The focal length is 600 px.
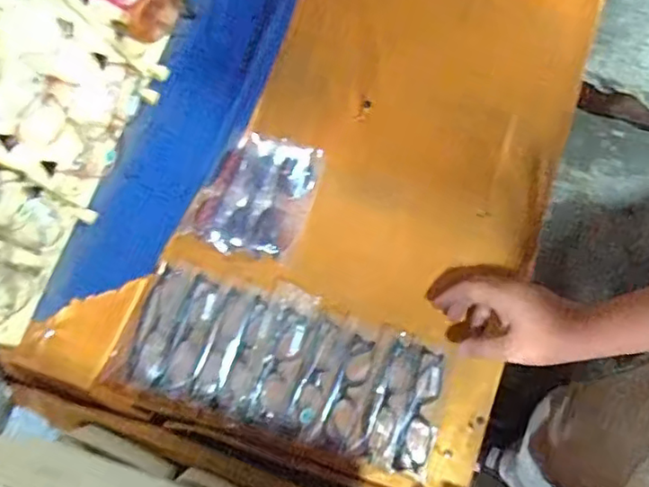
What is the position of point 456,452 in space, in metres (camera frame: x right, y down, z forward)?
(0.146, 0.231, 0.661)

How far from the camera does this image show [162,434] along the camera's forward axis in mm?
669

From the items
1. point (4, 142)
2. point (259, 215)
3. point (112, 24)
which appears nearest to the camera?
point (4, 142)

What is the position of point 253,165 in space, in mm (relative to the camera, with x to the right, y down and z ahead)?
(-87, -97, 744)

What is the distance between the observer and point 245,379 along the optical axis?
668 millimetres

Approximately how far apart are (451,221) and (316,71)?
0.26 metres

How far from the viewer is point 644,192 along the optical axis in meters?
1.44

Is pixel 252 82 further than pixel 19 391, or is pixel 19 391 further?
pixel 252 82

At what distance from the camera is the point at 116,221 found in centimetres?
70.0

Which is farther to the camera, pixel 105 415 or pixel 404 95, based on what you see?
pixel 404 95

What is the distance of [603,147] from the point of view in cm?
146.9

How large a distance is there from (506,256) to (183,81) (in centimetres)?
44.8

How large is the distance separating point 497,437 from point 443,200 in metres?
0.65

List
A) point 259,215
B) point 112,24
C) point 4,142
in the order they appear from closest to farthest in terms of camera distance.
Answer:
point 4,142, point 112,24, point 259,215

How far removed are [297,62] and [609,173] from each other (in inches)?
39.56

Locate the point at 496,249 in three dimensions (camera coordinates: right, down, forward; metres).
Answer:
(0.213, 0.007, 0.734)

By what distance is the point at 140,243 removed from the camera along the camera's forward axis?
2.363 ft

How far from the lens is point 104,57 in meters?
0.66

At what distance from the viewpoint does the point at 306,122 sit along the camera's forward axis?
0.76 meters

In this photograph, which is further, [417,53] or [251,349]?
[417,53]

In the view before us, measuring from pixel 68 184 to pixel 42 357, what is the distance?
0.608 feet

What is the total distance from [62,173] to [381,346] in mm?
392

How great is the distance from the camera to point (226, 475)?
640 millimetres
